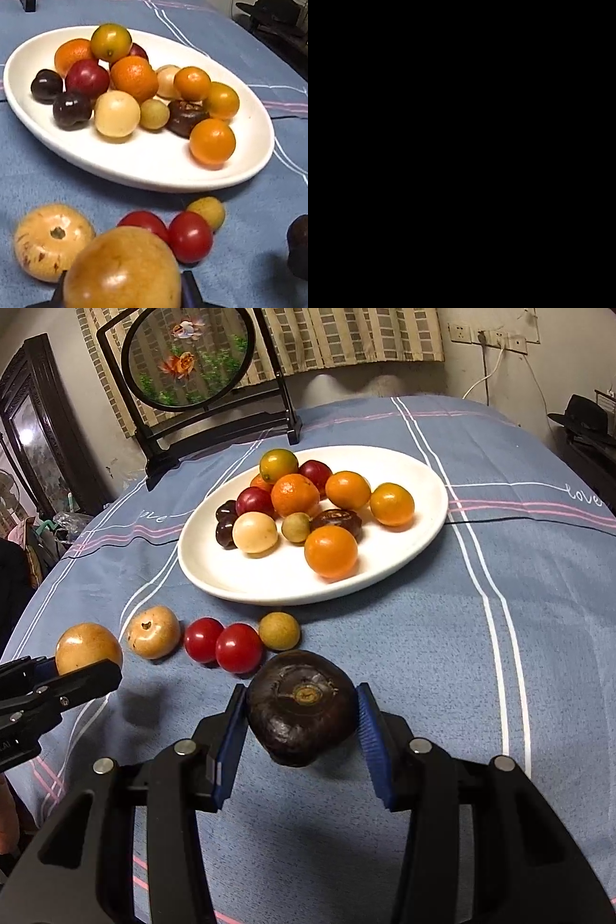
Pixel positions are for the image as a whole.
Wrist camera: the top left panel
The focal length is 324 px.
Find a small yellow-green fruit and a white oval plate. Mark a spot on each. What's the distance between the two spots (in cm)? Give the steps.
Small yellow-green fruit: at (207, 211), depth: about 21.2 cm
White oval plate: at (152, 162), depth: about 25.2 cm
Offset across the image: about 5.0 cm
Depth offset = 25.2 - 21.2 = 4.0 cm
Total distance = sqrt(offset across the image^2 + depth offset^2) = sqrt(5.0^2 + 4.0^2) = 6.4 cm
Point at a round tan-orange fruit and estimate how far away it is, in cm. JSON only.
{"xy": [121, 289], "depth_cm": 9.1}
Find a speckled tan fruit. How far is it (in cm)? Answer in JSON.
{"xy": [49, 247], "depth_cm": 15.8}
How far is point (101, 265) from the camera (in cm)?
9.5
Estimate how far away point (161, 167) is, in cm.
25.0
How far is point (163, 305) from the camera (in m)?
0.09
